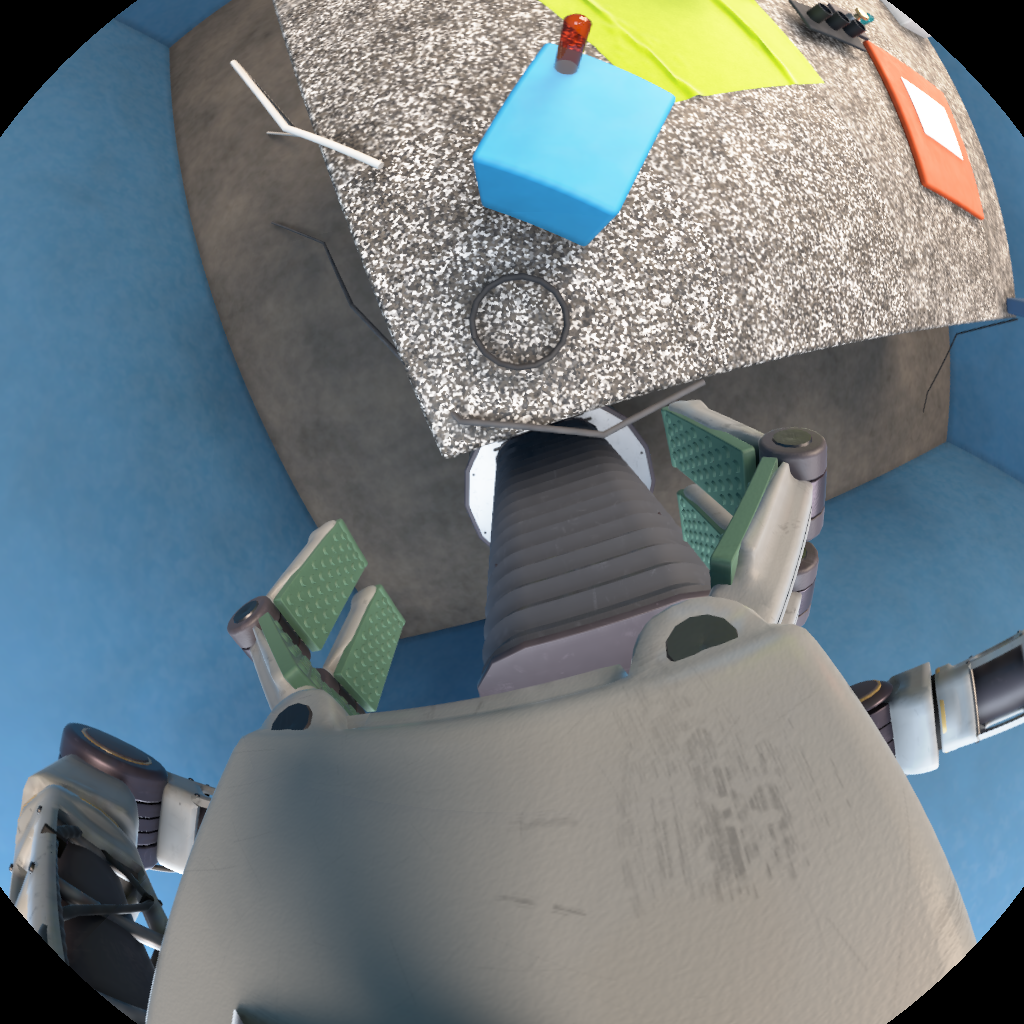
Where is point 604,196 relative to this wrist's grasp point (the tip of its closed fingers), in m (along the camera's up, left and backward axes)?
(0.297, -0.084, -0.132)

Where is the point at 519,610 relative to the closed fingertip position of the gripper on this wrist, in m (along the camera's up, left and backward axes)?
(-0.103, -0.007, -0.286)

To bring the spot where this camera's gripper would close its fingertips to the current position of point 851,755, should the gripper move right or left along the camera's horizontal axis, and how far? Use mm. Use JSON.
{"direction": "right", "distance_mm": 25}

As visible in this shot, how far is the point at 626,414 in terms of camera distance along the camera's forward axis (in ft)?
4.228

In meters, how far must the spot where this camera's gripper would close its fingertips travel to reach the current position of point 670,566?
0.314

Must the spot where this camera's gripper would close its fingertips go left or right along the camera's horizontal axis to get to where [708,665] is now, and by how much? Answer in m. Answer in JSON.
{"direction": "right", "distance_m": 0.017}

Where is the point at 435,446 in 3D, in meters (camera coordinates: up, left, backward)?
(0.234, 0.273, -1.335)

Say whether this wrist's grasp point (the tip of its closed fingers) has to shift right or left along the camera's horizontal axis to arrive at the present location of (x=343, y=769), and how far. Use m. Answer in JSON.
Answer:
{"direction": "left", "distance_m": 0.020}

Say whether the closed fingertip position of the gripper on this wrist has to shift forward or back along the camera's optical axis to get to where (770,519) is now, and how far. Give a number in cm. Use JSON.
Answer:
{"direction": "back", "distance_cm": 7.8}

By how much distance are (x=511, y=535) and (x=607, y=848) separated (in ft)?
1.874

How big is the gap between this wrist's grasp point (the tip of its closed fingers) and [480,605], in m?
1.592

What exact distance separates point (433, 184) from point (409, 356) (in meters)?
0.250

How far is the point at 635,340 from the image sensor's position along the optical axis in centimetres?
46.9

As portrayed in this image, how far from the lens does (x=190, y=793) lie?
0.166 m

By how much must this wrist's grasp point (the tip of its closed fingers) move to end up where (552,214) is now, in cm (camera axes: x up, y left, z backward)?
(33.4, -4.3, -20.3)

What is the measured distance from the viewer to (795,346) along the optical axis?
0.457 meters

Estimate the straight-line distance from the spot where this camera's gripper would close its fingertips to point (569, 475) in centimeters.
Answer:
57.6

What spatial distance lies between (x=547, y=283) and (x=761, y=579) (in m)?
0.466

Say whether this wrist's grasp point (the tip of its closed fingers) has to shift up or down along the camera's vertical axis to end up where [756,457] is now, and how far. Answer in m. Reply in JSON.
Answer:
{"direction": "up", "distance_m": 0.018}

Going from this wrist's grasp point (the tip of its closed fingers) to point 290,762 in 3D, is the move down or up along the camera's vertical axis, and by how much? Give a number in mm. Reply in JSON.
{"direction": "down", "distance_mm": 26}
